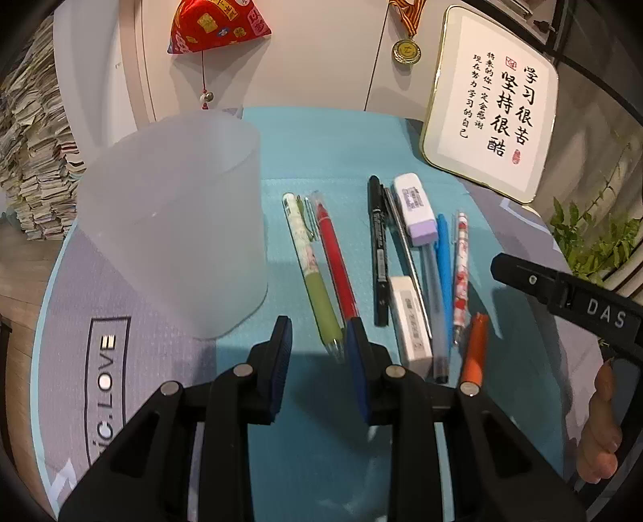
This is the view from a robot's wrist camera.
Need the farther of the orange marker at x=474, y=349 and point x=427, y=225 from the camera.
point x=427, y=225
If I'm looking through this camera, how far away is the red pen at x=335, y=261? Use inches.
6.3
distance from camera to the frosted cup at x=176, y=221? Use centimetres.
6.0
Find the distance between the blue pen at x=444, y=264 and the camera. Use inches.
6.6
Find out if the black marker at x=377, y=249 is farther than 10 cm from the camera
yep
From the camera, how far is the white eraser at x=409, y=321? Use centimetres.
13.5
